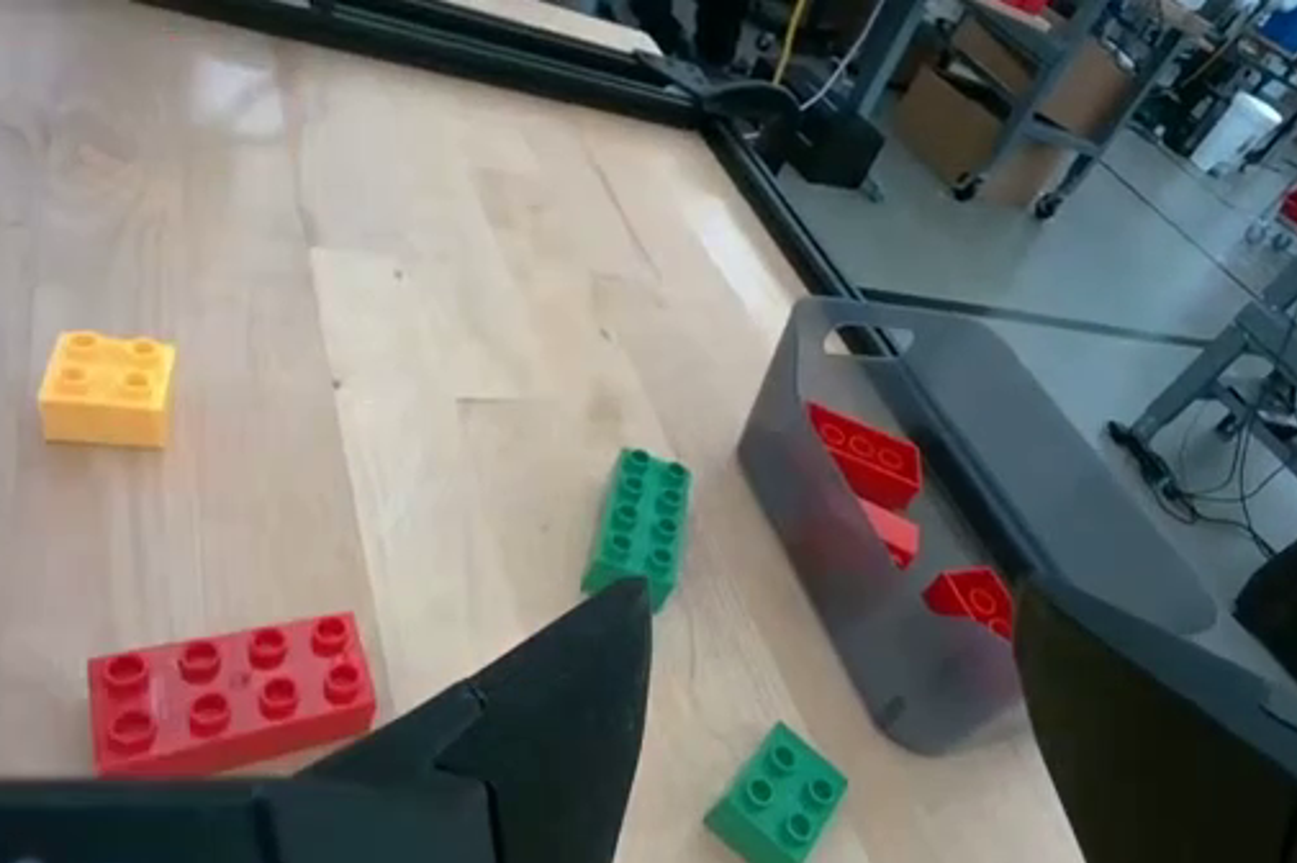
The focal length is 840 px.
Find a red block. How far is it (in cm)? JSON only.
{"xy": [211, 705], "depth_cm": 21.6}
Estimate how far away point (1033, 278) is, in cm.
316.1
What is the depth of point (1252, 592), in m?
2.208
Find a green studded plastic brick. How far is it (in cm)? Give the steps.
Pixel: (771, 812)
Opposite edges: (741, 856), (817, 756)
Size in pixels = √((817 − 741)² + (856 − 756)²) = 126 px
True size ≈ 4.0 cm
Distance = focal length × true size ÷ size in pixels = 840 × 4.0 ÷ 126 = 26.7 cm
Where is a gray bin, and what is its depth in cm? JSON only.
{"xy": [931, 663], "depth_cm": 30.3}
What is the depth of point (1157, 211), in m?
4.434
